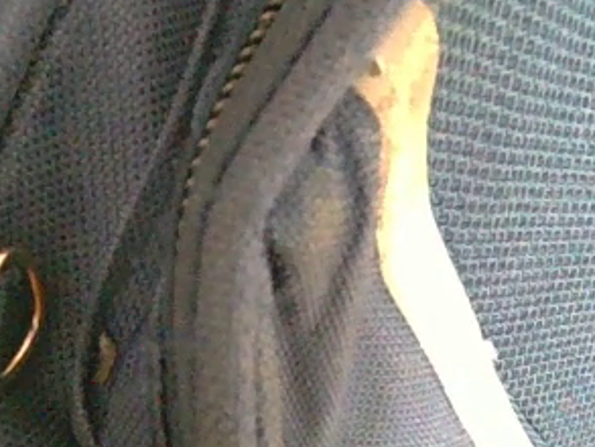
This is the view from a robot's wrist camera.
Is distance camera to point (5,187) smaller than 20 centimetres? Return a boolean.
true
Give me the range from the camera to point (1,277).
7.5 centimetres
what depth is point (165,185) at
8.0 centimetres
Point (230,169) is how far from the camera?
6.3 centimetres
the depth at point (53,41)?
7.4 centimetres
